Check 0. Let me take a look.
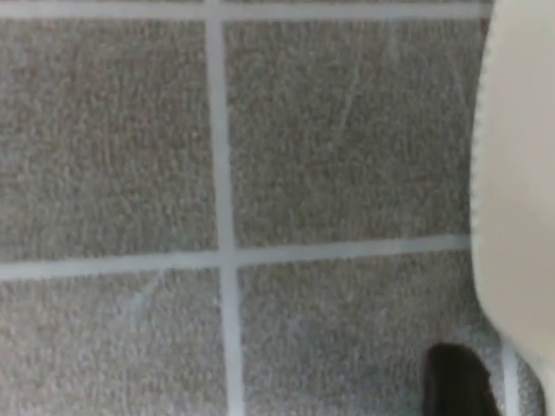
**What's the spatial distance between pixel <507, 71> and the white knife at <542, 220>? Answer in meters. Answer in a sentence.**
I get 0.025 m.

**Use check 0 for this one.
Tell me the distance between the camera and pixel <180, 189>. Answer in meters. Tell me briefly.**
Estimated at 0.114 m.

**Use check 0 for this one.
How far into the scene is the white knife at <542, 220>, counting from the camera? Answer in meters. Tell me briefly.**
0.117 m, roughly.

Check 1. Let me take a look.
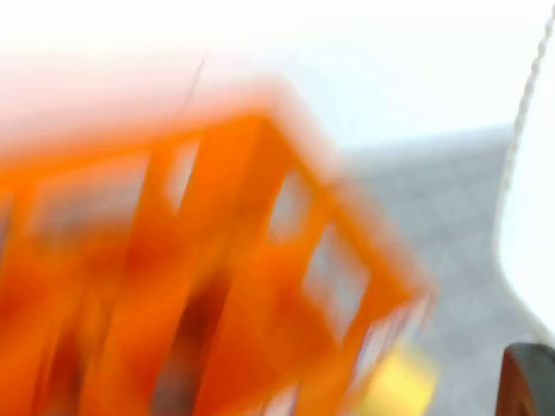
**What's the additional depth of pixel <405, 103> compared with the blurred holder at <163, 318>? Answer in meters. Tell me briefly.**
0.186 m more distance.

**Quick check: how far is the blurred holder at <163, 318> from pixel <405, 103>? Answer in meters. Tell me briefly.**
0.272 m or so.

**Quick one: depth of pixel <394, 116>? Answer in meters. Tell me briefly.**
Looks like 0.538 m.

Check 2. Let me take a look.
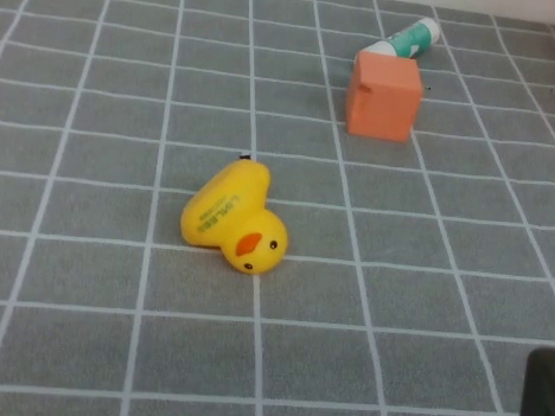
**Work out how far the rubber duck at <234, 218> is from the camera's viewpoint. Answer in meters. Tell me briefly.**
Depth: 0.324 m.

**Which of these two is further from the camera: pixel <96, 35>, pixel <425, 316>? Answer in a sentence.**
The more distant is pixel <96, 35>.

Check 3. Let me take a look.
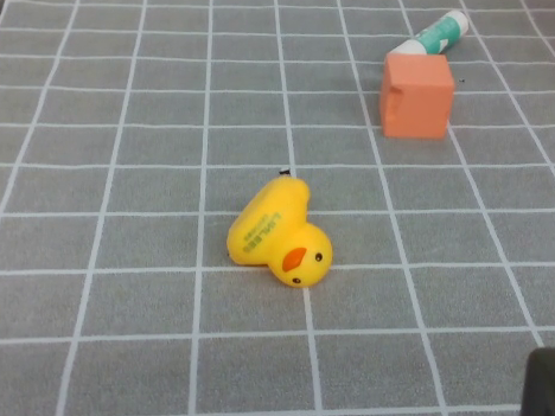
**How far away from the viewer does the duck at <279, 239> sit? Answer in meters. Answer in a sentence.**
The camera is 0.330 m from the duck at <279, 239>.

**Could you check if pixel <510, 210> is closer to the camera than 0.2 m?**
No.

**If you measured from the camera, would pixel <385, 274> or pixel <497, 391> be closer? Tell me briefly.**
Pixel <497, 391>, by the look of it.

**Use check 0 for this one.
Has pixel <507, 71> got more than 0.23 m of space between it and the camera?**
No.

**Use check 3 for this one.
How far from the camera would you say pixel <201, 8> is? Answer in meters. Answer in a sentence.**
Its depth is about 0.563 m.

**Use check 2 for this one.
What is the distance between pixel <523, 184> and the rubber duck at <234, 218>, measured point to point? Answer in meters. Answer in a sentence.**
My estimate is 0.193 m.

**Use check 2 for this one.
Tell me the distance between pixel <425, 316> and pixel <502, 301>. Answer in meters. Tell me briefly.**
Estimated: 0.043 m.

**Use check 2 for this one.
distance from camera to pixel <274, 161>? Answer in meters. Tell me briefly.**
Looks like 0.400 m.

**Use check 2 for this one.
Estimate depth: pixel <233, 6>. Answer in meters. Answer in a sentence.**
That's 0.537 m.

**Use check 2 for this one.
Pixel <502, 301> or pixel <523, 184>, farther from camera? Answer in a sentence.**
Pixel <523, 184> is further away.

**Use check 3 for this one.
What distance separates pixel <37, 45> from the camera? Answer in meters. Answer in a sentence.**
The depth is 0.508 m.

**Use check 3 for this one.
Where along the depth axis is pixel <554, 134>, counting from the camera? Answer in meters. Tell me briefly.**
Maybe 0.439 m.

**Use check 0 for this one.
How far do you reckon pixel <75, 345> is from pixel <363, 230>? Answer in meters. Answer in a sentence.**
I'd say 0.049 m.

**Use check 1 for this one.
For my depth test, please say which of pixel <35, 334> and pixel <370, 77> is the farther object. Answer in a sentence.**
Pixel <370, 77> is farther.

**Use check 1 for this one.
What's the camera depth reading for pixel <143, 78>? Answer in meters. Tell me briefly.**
0.397 m, roughly.

